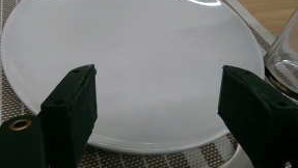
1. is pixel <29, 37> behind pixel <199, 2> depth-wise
No
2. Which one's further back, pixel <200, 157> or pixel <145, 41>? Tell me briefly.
Pixel <145, 41> sits farther back.
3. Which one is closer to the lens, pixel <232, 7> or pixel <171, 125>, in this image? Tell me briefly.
That would be pixel <171, 125>.
